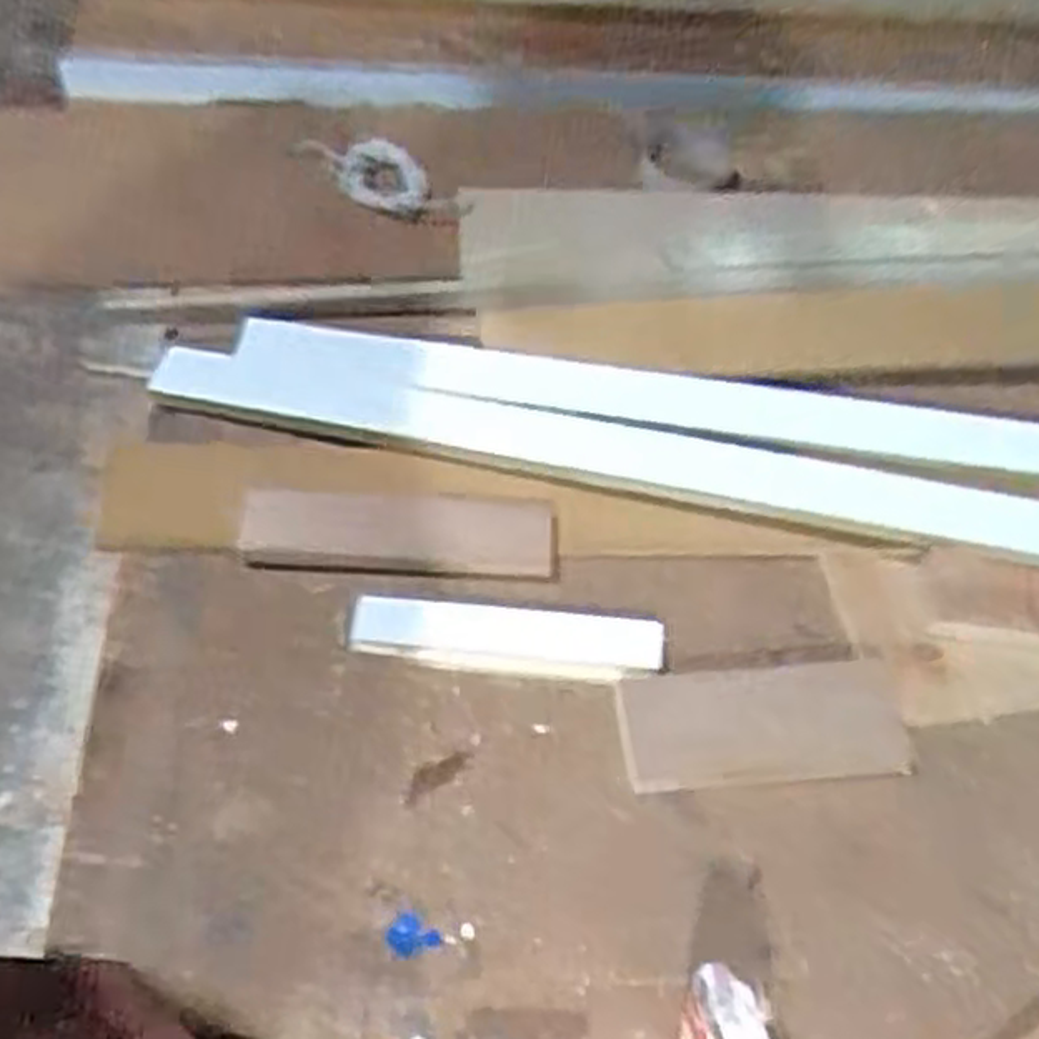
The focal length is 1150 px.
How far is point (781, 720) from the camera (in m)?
0.72
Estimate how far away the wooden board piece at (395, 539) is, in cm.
81.2
